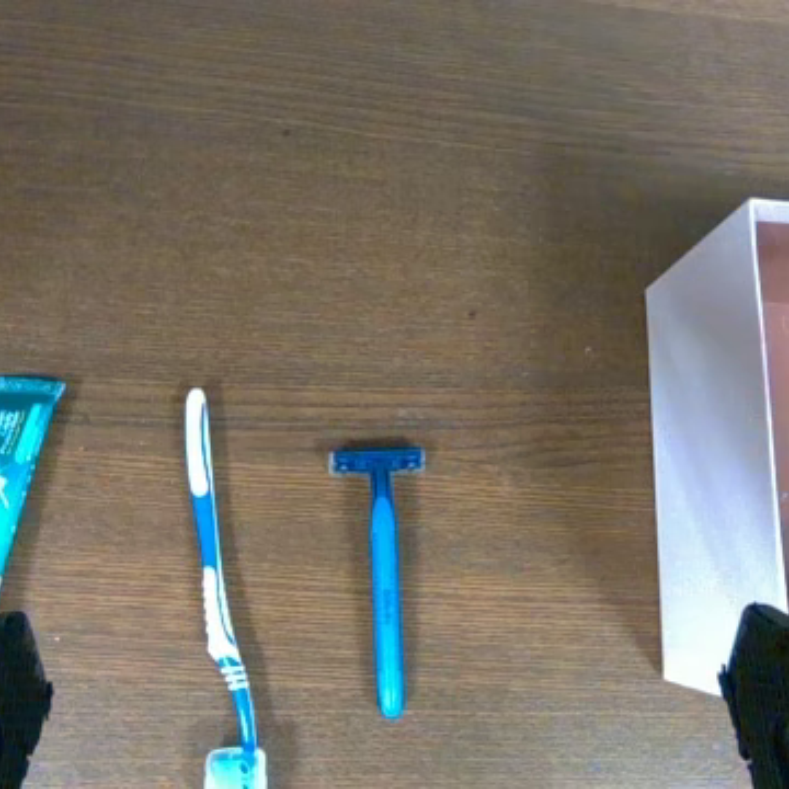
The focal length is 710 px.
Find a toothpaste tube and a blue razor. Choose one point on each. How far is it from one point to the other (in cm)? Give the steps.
Toothpaste tube: pixel (23, 402), depth: about 31.2 cm
Blue razor: pixel (353, 461), depth: about 32.1 cm
Gap across the image: about 14.8 cm
Depth gap = 32.1 - 31.2 = 0.9 cm
Total distance = sqrt(gap across the image^2 + depth gap^2) = sqrt(14.8^2 + 0.9^2) = 14.8 cm
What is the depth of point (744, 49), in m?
0.416
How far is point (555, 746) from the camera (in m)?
0.306
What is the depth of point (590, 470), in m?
0.340
